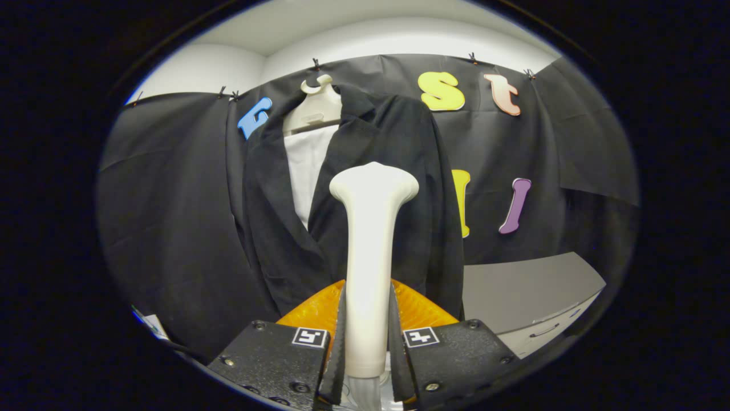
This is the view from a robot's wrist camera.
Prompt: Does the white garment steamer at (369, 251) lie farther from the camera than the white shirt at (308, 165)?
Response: no

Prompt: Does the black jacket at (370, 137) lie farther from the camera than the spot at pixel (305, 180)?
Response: no

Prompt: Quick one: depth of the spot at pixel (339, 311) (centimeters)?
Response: roughly 9.2 cm

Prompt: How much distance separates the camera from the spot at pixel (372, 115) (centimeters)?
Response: roughly 27.0 cm

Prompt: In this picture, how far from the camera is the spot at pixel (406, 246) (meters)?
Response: roughly 0.280 m

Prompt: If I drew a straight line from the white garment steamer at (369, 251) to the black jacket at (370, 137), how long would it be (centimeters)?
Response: roughly 21.2 cm

